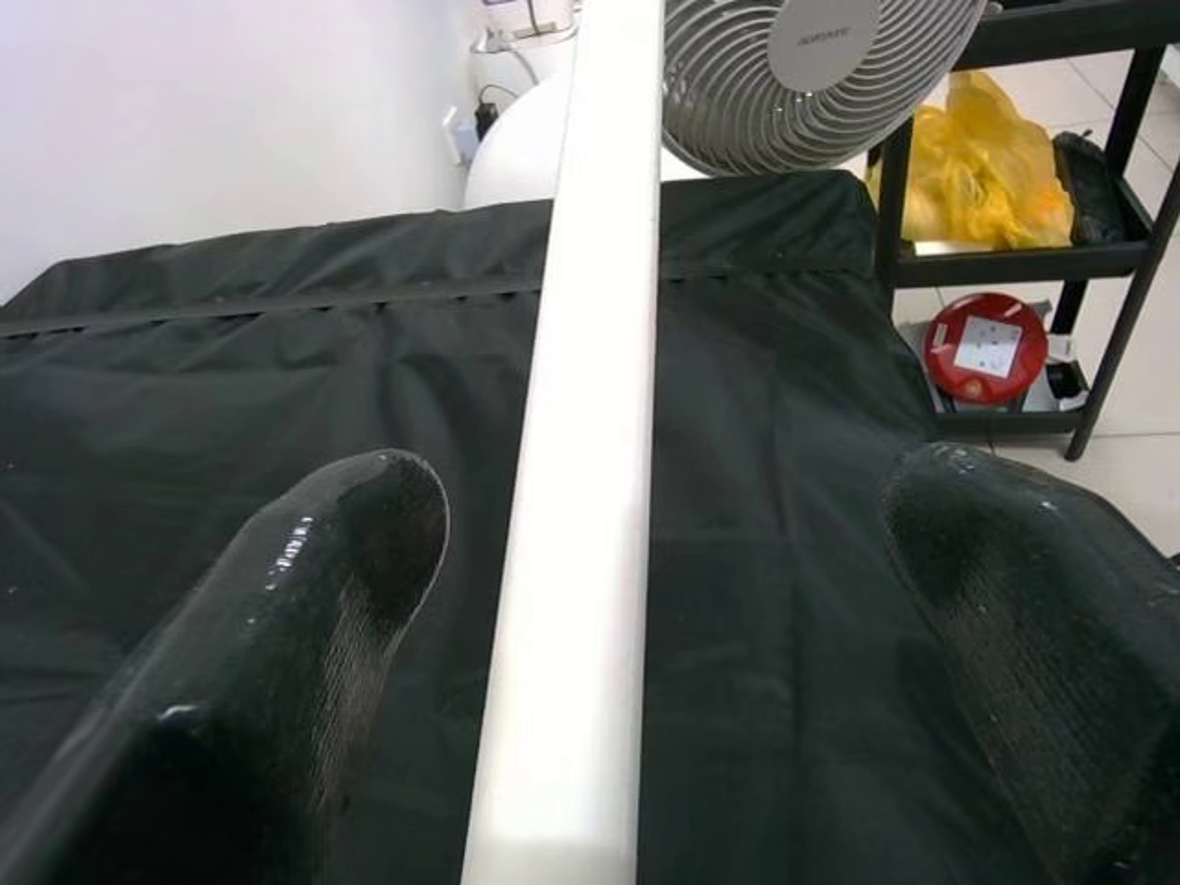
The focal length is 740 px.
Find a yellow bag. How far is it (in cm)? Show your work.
Pixel: (978, 166)
Opposite edges: (984, 250), (1002, 86)
Span in pixels = sqrt((1002 - 984)**2 + (250 - 86)**2) = 165 px
Real span ~ 21.4 cm
Distance = focal length * real span / span in pixels = 740 * 21.4 / 165 = 96.0 cm
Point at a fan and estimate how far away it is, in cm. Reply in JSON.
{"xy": [812, 76], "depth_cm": 49.0}
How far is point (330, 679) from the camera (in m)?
0.07
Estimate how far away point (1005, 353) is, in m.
1.09
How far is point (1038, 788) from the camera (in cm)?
7.0
